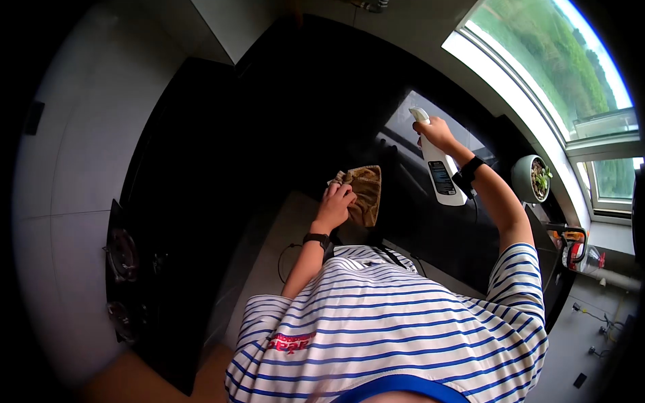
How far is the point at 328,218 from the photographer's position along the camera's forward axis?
532 millimetres

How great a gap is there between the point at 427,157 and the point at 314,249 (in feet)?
1.154

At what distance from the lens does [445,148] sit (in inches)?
15.60

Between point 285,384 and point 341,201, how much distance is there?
1.483 feet

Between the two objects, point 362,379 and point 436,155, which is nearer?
point 362,379

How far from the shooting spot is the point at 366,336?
0.182 m

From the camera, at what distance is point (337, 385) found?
133 millimetres

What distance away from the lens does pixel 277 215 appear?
1.234 meters

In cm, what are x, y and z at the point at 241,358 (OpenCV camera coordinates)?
(-10.0, 18.5, 18.3)

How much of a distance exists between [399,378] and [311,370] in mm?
84

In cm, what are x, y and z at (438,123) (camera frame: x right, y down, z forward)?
(25.3, -17.7, 39.0)

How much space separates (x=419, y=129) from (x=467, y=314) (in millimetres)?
386

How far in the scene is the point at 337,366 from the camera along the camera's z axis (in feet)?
0.499

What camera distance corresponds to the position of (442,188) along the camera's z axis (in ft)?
1.549

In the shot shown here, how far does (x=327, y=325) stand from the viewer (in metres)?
0.204

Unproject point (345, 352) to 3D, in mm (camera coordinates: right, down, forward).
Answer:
(21, 150, 167)

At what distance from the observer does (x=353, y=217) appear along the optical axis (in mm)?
591

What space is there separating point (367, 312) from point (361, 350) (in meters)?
0.055

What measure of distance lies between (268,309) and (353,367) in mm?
180
